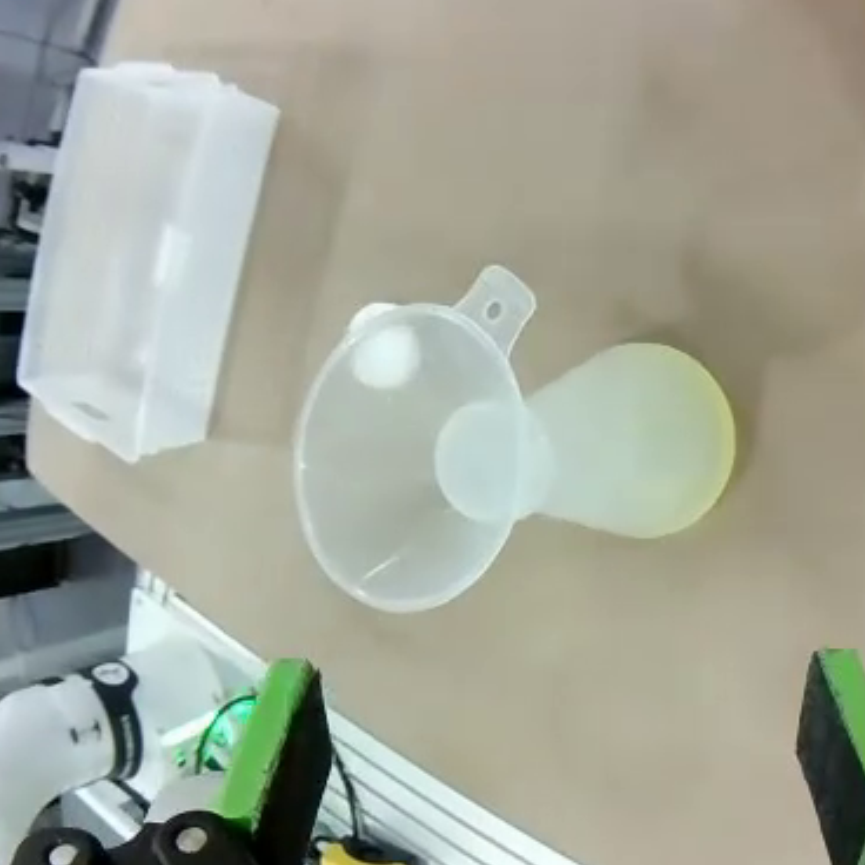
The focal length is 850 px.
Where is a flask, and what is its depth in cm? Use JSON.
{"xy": [638, 440], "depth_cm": 37.9}
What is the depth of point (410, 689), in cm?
55.7
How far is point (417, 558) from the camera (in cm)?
29.0
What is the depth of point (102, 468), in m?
0.73
